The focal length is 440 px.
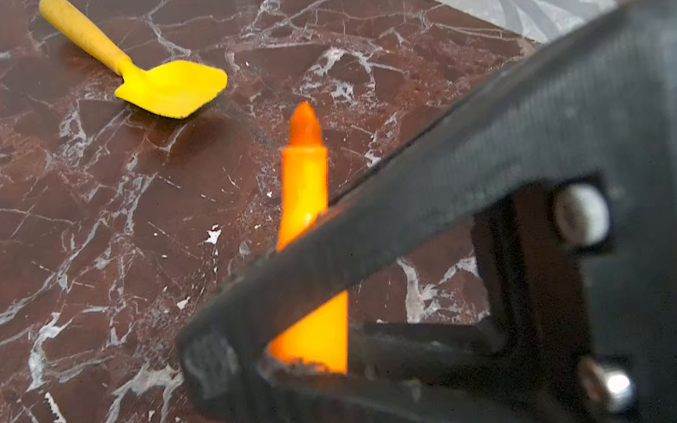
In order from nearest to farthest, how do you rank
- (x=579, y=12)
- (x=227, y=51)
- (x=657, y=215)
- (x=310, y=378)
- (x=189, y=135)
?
(x=657, y=215) → (x=310, y=378) → (x=189, y=135) → (x=227, y=51) → (x=579, y=12)

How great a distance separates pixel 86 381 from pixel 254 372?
0.197 meters

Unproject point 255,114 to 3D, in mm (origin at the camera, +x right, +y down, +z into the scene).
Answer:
(-71, -75, 372)

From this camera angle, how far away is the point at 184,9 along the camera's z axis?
0.471 metres

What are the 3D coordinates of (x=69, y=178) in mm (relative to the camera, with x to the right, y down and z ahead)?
(-192, -22, 305)

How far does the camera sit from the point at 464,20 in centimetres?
51.6

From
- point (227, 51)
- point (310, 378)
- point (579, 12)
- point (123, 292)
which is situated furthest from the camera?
point (579, 12)

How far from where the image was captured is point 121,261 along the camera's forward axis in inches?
10.50

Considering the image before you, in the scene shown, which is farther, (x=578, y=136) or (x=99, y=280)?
(x=99, y=280)

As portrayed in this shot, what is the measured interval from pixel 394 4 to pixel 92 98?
34.0 cm

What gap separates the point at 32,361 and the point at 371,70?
1.145 feet

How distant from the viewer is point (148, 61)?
1.329 ft

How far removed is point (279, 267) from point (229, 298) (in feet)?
0.036

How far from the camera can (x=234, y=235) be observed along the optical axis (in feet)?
0.951

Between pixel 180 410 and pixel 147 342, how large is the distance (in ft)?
0.139

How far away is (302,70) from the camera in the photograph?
42.1 cm

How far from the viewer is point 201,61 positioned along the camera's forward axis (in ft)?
1.358

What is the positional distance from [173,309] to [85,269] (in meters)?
0.063

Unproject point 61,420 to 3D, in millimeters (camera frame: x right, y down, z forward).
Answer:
(-138, 97, 205)

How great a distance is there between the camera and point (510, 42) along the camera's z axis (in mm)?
495

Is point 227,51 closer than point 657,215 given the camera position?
No

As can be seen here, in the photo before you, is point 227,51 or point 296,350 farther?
point 227,51

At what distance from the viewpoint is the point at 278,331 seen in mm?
70
